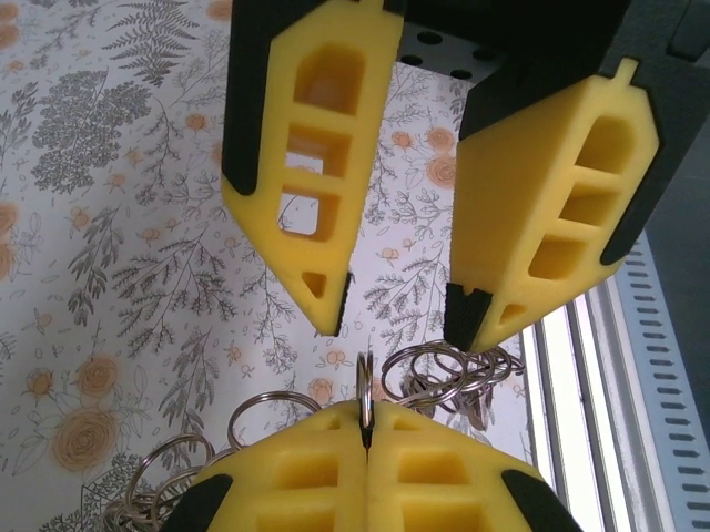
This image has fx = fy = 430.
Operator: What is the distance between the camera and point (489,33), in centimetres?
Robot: Somewhere near 10.5 cm.
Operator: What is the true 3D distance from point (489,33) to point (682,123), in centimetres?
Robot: The distance is about 4.9 cm.
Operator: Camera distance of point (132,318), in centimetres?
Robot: It's 32.9 cm away.
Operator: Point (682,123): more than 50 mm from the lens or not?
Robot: yes
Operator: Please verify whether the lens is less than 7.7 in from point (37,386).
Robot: no
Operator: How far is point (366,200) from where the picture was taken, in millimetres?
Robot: 391 mm from the camera.
